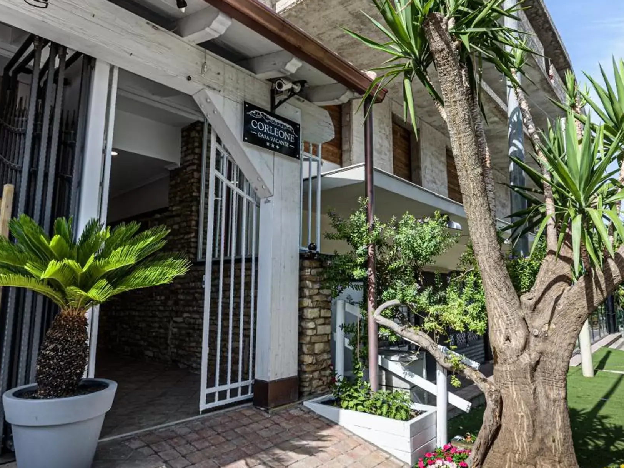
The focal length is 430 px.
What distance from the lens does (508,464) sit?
322cm

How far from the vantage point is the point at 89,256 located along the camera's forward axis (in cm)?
287

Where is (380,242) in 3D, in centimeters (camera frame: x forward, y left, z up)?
(474, -77, -9)

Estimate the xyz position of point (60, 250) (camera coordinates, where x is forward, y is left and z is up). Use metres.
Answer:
(2.73, 1.52, -0.10)

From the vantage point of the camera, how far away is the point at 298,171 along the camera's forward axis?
4.88 meters

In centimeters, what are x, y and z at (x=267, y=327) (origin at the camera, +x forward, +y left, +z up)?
(442, 43, -95)

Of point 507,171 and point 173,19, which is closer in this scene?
point 173,19

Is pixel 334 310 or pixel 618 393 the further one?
pixel 618 393

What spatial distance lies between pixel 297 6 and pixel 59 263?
5123 mm

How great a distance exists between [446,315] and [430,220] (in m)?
1.11

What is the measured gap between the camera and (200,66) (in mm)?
4199

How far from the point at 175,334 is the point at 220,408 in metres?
2.63

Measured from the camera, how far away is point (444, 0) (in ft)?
10.9

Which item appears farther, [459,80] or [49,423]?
[459,80]

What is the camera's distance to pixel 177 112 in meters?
5.93

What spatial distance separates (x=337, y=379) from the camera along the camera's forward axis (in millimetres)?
4856

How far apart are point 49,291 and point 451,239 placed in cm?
372

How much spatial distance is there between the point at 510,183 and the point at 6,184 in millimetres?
4402

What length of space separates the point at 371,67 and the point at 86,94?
198 inches

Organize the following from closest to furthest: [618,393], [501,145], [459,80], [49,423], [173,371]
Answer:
[49,423], [459,80], [173,371], [618,393], [501,145]

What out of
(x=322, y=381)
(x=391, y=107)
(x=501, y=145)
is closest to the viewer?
(x=322, y=381)

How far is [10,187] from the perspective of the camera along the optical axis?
3323mm

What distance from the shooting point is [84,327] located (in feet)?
9.62
